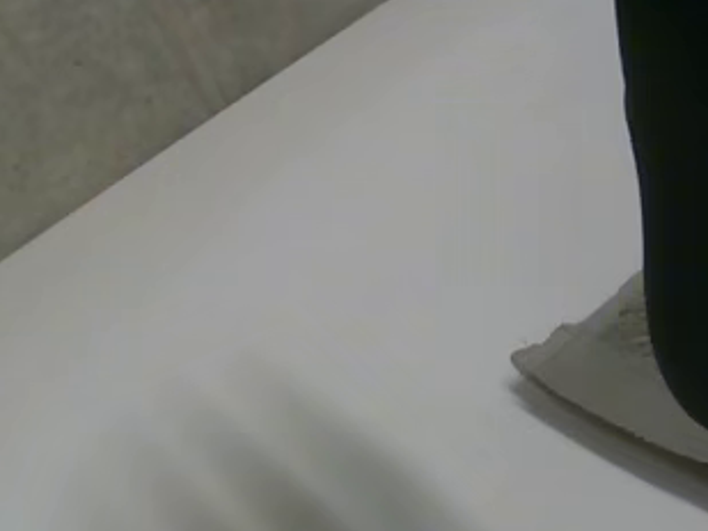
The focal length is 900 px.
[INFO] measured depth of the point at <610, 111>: 422 mm
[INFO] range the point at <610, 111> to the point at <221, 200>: 228 mm
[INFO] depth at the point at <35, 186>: 631 mm
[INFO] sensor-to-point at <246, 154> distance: 574 mm
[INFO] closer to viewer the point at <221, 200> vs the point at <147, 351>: The point at <147, 351>
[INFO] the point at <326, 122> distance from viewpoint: 560 mm
